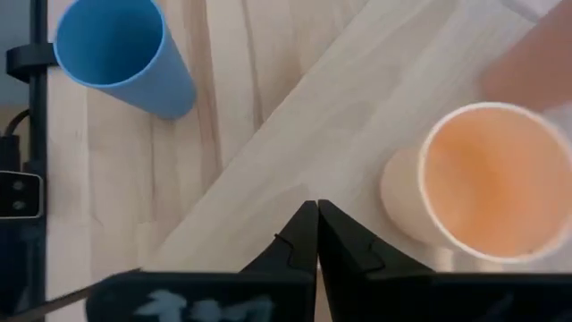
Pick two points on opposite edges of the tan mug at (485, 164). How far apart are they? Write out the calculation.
Real size ≈ 8.5 cm
Edge pixels: (462, 251), (503, 103)
Size in pixels = sqrt((503 - 462)^2 + (251 - 103)^2) = 154 px
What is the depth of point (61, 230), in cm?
28.7
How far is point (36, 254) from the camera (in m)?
0.28
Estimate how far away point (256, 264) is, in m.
0.06
